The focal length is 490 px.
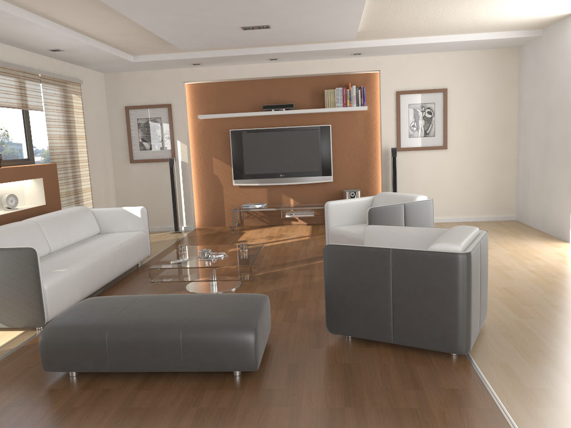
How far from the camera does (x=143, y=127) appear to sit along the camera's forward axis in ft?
25.3

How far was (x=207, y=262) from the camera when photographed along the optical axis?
4409 mm

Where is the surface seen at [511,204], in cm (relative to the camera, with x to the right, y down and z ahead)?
(339, -15, 742)

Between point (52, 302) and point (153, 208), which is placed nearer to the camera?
point (52, 302)

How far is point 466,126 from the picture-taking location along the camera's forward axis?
732 cm

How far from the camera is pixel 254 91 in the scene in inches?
305

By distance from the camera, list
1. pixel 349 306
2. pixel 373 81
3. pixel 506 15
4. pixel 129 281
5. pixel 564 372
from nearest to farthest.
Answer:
pixel 564 372 → pixel 349 306 → pixel 129 281 → pixel 506 15 → pixel 373 81

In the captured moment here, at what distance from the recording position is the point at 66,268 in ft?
13.4

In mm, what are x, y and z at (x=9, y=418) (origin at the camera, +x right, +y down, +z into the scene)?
(-1408, 1044, 2520)

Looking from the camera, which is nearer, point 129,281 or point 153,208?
point 129,281

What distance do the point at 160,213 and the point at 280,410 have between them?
5.87 meters

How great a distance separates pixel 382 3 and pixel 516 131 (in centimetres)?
363

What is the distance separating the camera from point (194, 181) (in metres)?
8.05

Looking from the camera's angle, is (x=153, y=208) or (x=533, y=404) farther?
(x=153, y=208)

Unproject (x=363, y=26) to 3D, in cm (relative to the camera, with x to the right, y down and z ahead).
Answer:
(89, -215, 566)

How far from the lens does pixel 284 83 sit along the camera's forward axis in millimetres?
7693

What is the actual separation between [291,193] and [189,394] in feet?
17.9

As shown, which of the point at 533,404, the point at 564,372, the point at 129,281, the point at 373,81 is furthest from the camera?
the point at 373,81

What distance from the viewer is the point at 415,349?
10.2ft

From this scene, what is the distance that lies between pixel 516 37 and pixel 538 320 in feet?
14.1

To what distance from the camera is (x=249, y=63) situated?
737cm

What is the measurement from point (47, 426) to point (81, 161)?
504 centimetres

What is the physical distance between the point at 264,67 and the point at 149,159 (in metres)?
2.29
